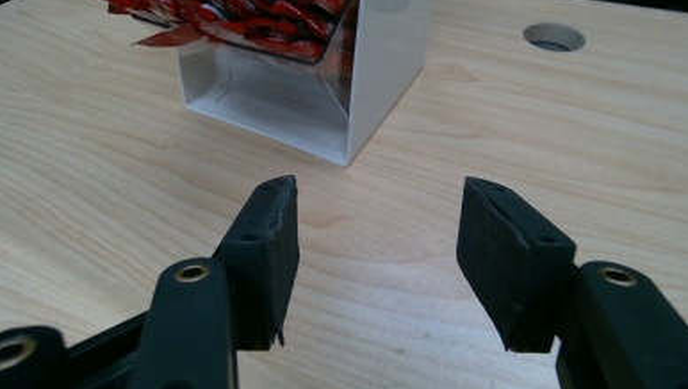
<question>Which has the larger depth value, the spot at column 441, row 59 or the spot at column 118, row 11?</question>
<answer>the spot at column 441, row 59</answer>
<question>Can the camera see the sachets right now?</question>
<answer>yes</answer>
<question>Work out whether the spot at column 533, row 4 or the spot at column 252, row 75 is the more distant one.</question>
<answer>the spot at column 533, row 4</answer>
